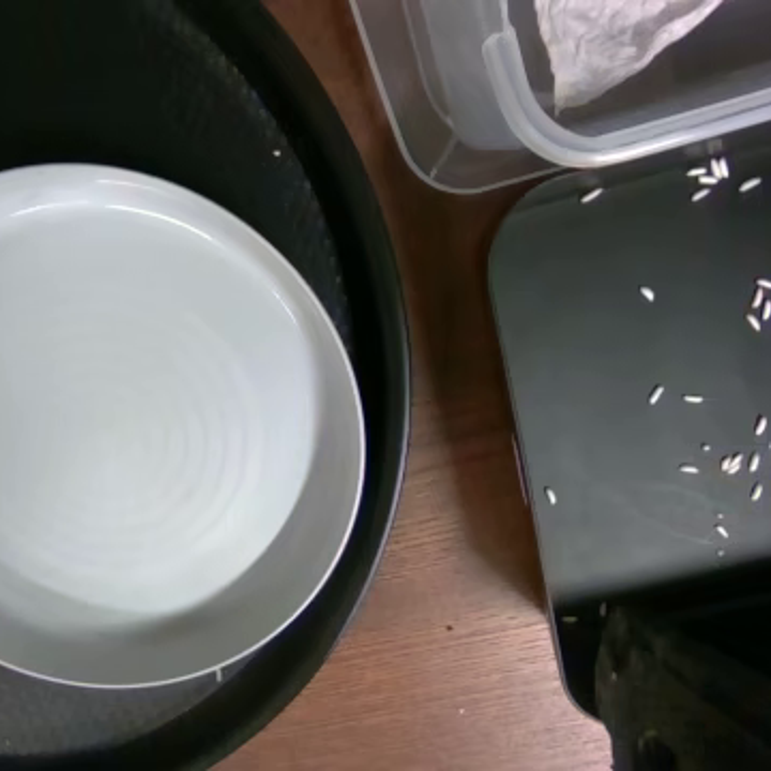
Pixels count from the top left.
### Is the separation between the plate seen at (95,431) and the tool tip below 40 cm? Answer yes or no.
Yes

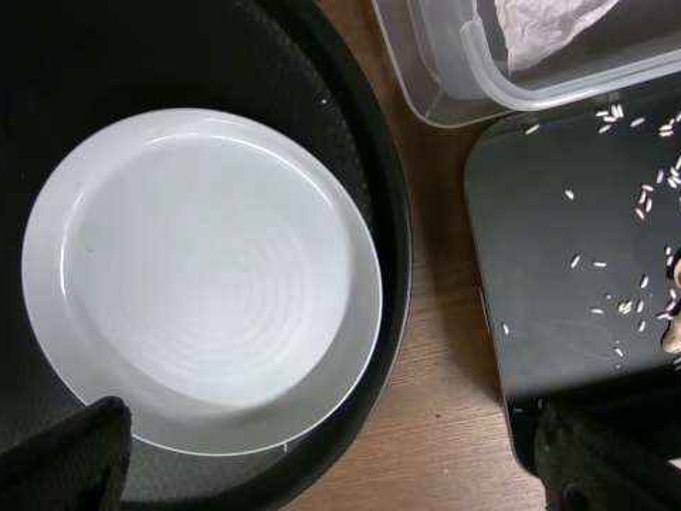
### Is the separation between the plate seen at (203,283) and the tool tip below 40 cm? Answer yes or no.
Yes

